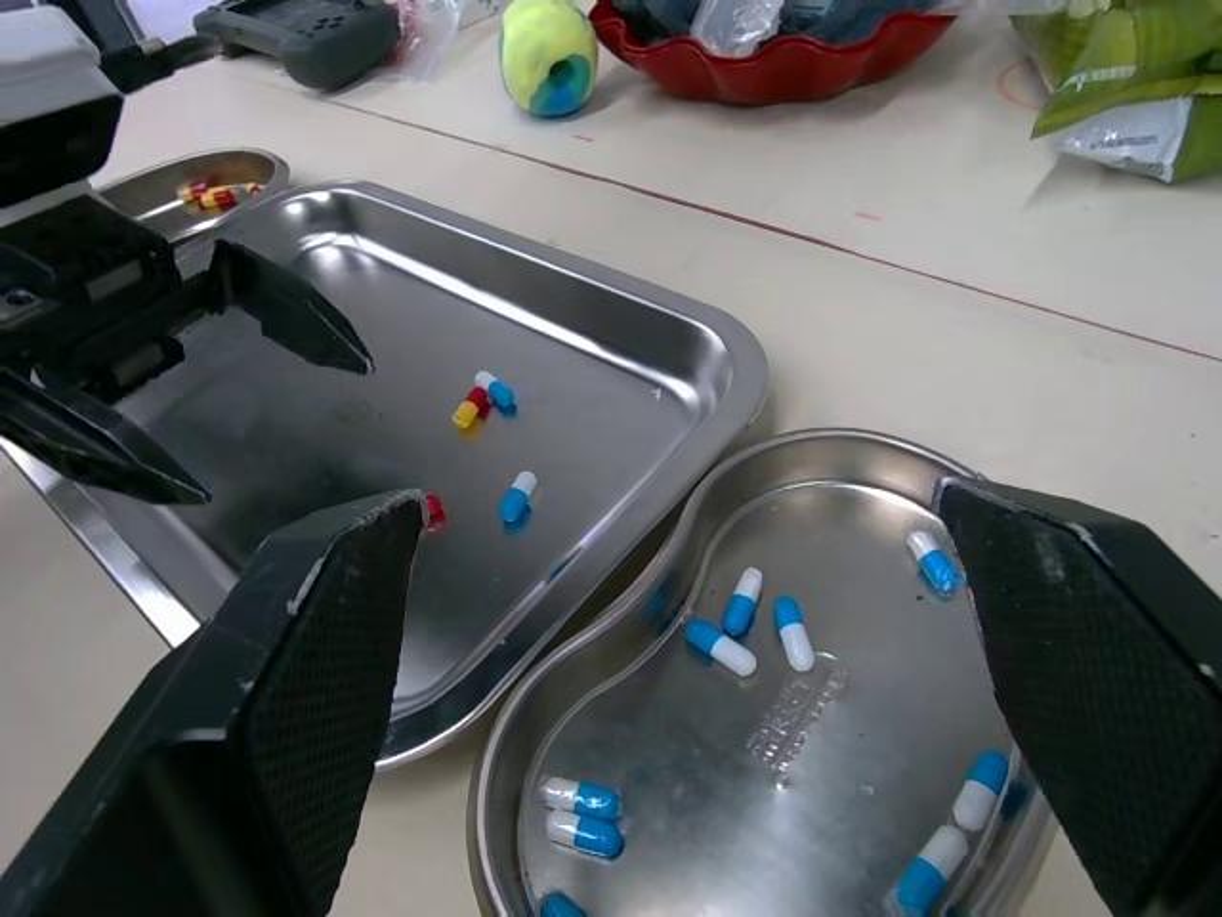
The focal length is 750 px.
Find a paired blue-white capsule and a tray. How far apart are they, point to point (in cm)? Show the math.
Paired blue-white capsule: pixel (986, 778), depth ~ 17.6 cm
Tray: pixel (783, 791), depth ~ 18.5 cm
Difference in the image plane ~ 4.7 cm
Depth difference = 18.5 - 17.6 = 0.9 cm
Distance = sqrt(difference in the image plane**2 + depth difference**2) = sqrt(4.7**2 + 0.9**2) = 4.8 cm
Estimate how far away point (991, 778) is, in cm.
17.6
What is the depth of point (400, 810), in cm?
18.9
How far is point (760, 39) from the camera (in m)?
0.390
